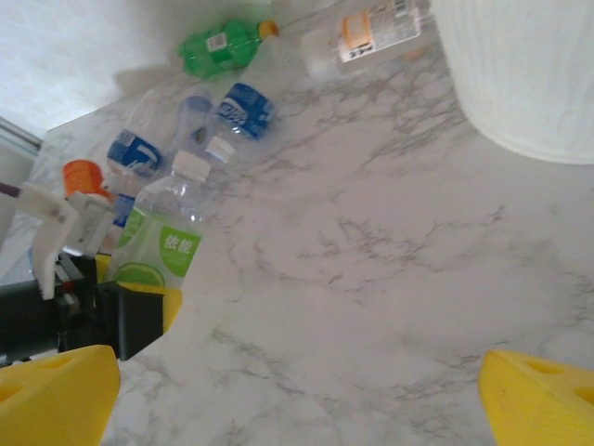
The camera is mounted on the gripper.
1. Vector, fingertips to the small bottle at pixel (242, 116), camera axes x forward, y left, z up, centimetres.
[32.0, 6.2, 16.0]
